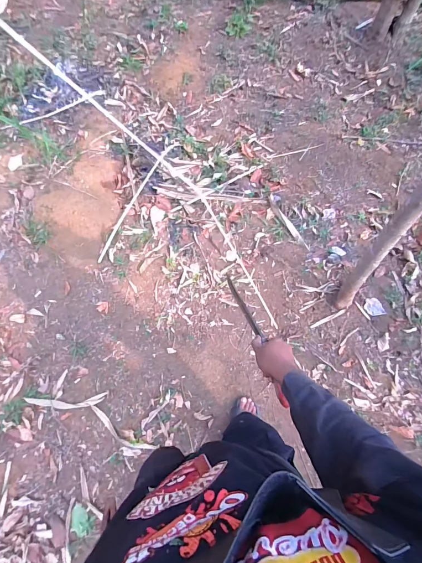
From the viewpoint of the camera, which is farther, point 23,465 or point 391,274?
point 391,274

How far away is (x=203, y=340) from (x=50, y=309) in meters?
0.78

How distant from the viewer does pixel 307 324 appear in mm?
1459

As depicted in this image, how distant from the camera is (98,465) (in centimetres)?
131.3

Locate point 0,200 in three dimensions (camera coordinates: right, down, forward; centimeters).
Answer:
(-119.0, -46.1, 176.8)

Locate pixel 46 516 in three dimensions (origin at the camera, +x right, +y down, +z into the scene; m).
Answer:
(-0.659, 0.941, 1.252)

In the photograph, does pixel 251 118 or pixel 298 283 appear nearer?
pixel 298 283

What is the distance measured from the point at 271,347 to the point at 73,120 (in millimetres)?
1977

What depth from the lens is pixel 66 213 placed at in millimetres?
1672

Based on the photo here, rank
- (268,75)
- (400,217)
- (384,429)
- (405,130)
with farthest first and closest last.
(268,75), (405,130), (384,429), (400,217)

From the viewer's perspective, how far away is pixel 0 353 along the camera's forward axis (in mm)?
1484

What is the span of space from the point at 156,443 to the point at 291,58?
8.169 feet

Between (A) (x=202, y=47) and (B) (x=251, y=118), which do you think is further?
(A) (x=202, y=47)

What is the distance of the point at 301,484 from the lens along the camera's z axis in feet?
0.71

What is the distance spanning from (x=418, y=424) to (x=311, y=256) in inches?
33.85

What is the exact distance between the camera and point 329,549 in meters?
0.20

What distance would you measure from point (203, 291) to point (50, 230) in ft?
2.94

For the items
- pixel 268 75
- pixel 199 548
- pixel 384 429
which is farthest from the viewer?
pixel 268 75

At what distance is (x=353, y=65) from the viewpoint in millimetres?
2107

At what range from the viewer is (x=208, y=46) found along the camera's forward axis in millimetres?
2181

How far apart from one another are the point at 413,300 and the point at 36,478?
1.85 metres

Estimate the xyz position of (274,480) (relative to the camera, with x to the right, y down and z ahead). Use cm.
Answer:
(4.4, 13.9, 21.6)

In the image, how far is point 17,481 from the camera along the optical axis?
4.254 feet
